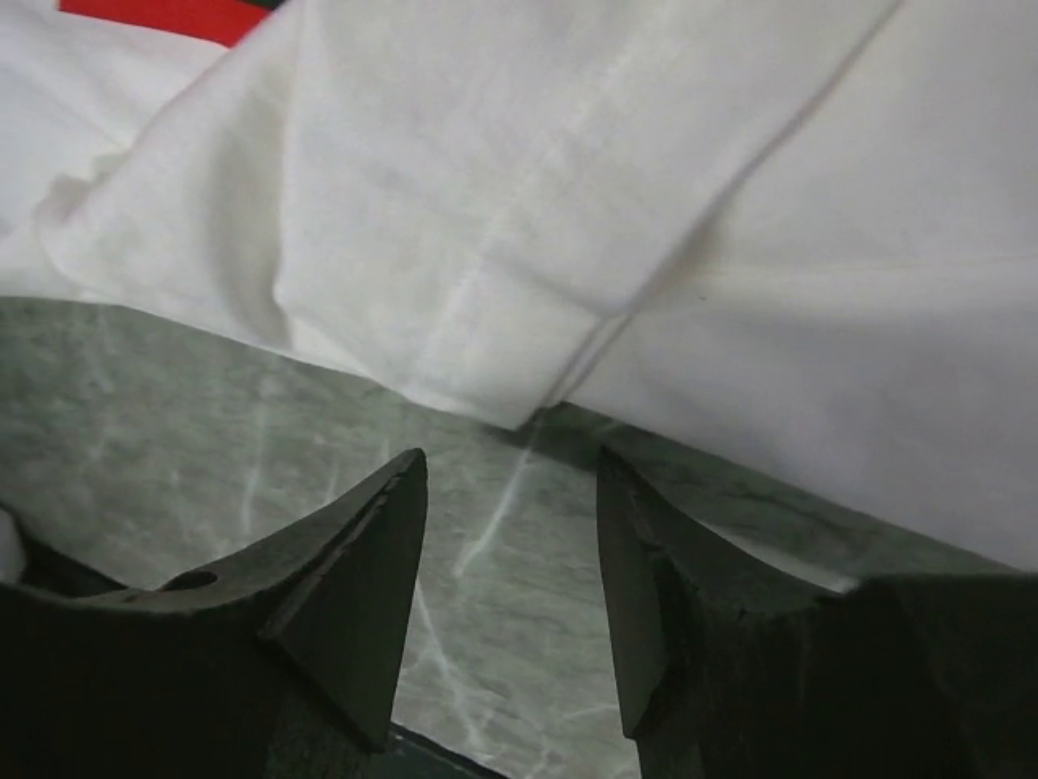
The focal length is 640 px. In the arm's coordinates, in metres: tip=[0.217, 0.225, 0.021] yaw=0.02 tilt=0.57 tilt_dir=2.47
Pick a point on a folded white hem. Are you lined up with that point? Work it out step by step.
Folded white hem: pixel (487, 325)
Going straight down, the gripper lands at: (530, 442)
Error right in the picture ~ -0.004 m
Error up in the picture ~ 0.035 m
Picture right, in the arm's axes = (cos(yaw), sin(yaw)) = (cos(0.02), sin(0.02)) = (1.000, 0.020)
Picture up, in the arm's axes = (-sin(yaw), cos(yaw)) = (-0.020, 1.000)
Move = error right * picture right + error up * picture up = -0.004 * (1.000, 0.020) + 0.035 * (-0.020, 1.000) = (-0.005, 0.035) m
Target = tip + move = (0.217, 0.225) + (-0.005, 0.035) = (0.212, 0.260) m
Length of the move = sqrt((-0.005)**2 + 0.035**2) = 0.035 m
Lined up (within 0.02 m)? 0.035 >= 0.02, so no
